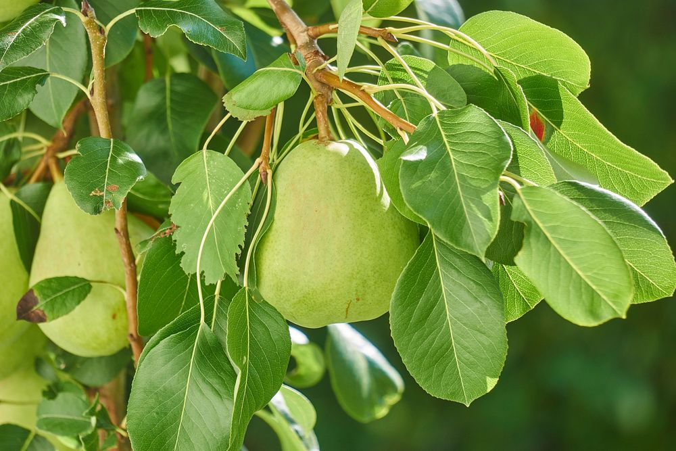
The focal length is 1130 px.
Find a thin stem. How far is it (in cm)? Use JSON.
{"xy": [107, 132], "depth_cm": 54.8}
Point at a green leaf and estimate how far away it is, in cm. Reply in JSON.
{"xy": [449, 322], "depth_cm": 49.6}
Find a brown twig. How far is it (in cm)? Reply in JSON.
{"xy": [365, 99], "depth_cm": 51.9}
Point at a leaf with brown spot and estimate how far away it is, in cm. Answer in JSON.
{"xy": [52, 299], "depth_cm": 59.8}
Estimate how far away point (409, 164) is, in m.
0.460
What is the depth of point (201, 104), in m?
0.670
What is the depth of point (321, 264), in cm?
51.6
